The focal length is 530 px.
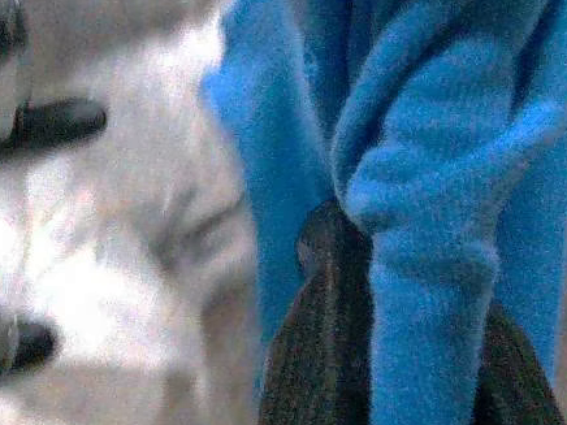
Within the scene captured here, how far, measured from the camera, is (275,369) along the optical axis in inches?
2.57

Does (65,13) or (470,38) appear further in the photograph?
(65,13)

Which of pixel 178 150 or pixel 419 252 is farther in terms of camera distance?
pixel 178 150

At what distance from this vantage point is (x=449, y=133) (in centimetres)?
5.9

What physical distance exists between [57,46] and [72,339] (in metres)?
0.411

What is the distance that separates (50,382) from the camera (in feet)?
2.315

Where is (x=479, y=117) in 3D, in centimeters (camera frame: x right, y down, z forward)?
(2.3, -1.1, 5.9)

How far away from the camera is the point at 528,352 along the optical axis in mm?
67

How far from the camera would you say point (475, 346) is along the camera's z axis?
0.058 m

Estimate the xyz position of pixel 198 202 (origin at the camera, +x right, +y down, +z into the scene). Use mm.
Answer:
(-122, -15, 785)

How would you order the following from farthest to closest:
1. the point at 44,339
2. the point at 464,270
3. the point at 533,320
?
the point at 44,339 > the point at 533,320 > the point at 464,270

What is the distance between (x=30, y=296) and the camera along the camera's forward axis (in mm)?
720

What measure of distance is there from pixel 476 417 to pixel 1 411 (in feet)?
2.514

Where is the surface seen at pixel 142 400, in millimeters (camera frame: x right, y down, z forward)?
(-186, 251, 719)

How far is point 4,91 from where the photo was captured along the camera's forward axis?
0.514 metres

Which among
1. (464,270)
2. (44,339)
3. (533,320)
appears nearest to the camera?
(464,270)

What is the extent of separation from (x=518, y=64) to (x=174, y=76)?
0.792 metres

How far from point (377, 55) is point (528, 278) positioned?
5.1 centimetres

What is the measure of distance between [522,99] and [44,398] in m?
0.763

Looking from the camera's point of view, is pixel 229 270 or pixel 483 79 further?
pixel 229 270

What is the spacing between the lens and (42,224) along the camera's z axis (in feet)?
2.421

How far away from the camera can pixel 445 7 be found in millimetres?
60

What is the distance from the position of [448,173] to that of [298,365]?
29 mm
